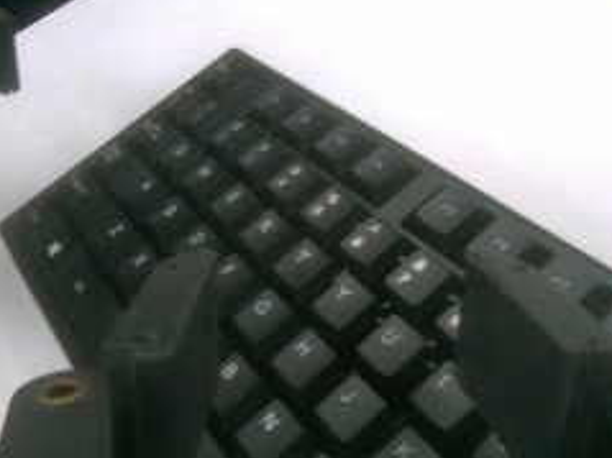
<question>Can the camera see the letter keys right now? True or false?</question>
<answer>True.</answer>
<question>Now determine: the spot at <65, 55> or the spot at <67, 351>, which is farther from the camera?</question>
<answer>spot at <65, 55></answer>
